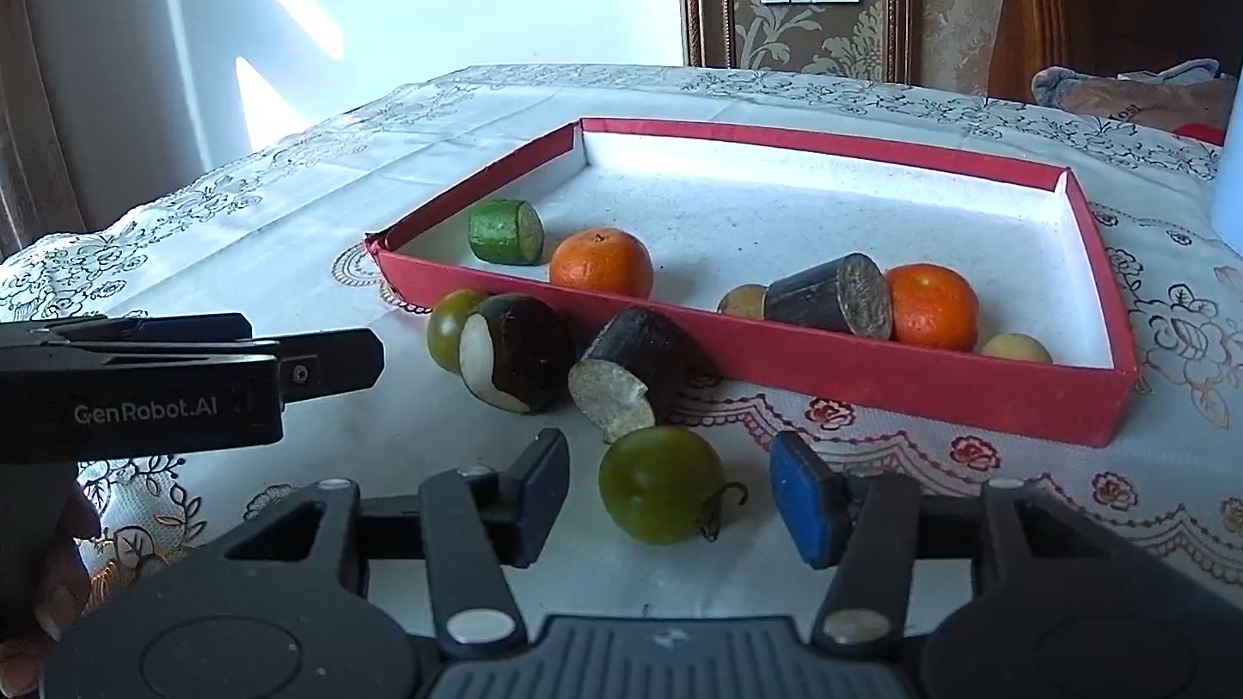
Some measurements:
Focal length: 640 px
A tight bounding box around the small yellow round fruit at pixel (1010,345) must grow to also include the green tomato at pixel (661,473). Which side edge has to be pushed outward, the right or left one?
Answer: left
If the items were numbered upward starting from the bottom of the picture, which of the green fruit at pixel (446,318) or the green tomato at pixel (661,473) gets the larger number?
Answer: the green fruit
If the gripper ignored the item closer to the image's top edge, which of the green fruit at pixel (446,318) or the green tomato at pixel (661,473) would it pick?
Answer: the green tomato
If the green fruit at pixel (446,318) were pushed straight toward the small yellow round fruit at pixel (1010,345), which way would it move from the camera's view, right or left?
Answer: right
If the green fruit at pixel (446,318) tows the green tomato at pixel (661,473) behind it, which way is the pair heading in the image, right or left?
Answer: left
